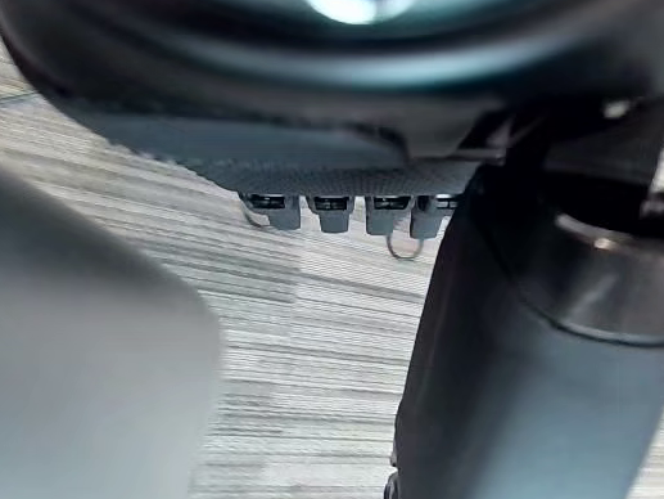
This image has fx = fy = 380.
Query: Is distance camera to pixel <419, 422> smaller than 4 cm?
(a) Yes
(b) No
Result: b
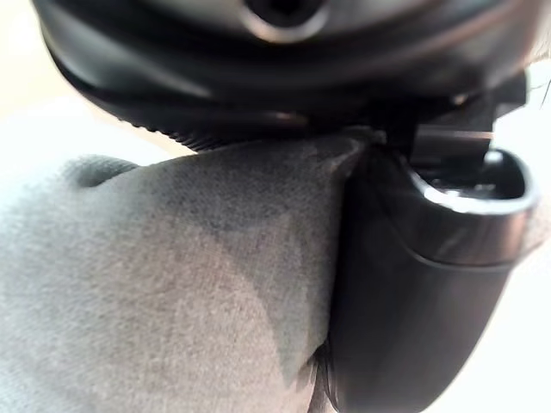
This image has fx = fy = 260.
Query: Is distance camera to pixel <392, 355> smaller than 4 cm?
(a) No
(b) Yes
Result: a
